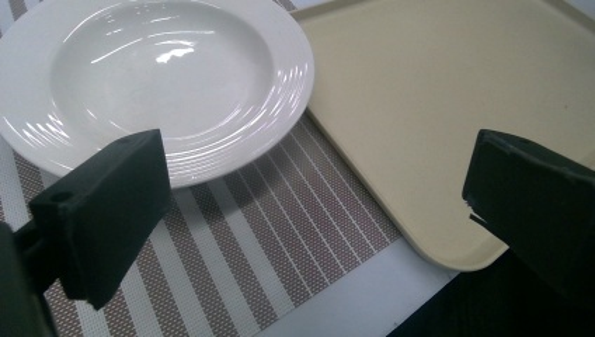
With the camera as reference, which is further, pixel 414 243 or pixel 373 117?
pixel 373 117

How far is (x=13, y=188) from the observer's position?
187mm

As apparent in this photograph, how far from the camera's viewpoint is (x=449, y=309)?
0.19 m

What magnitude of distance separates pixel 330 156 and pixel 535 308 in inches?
6.43

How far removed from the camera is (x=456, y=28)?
0.33 meters

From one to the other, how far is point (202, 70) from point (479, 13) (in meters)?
0.32

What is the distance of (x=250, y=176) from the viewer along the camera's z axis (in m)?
0.21

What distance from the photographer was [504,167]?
7.6 centimetres

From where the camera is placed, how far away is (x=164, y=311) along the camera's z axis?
0.17m

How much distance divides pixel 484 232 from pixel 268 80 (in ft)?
0.63

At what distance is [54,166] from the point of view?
0.539ft

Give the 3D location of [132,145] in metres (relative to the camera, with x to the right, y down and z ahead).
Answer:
(-0.042, -0.006, 0.076)

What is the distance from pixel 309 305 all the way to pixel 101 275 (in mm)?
135

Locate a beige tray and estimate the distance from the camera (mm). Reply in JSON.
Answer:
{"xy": [435, 106], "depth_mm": 266}

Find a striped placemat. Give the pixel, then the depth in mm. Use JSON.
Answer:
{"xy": [281, 232], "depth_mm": 196}

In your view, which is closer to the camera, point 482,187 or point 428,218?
point 482,187

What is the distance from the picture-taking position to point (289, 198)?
0.684 ft

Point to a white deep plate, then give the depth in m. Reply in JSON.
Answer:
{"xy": [155, 77], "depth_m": 0.240}

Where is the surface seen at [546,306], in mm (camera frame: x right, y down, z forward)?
(157, 87, 191)

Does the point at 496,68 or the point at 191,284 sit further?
the point at 496,68
